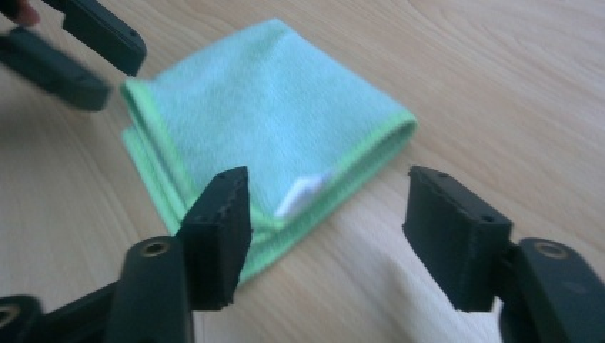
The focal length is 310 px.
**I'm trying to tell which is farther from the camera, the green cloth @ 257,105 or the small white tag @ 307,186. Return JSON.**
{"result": "green cloth"}

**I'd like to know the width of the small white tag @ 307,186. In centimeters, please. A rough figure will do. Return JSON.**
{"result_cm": 1}

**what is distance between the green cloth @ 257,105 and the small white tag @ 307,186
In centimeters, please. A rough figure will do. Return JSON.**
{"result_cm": 6}

